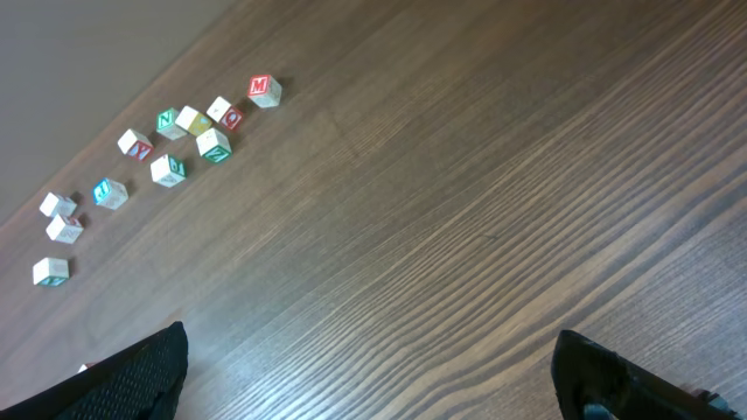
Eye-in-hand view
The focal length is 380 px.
<question>The numbered block located at (265, 89) — how wide is it in reality?
a. 4.1 cm
b. 7.7 cm
c. 14.7 cm
d. 2.1 cm</question>
<answer>a</answer>
<question>Which is closer: the numbered block located at (265, 89), the pale wooden cube located at (58, 204)?
a. the pale wooden cube
b. the numbered block</question>
<answer>b</answer>
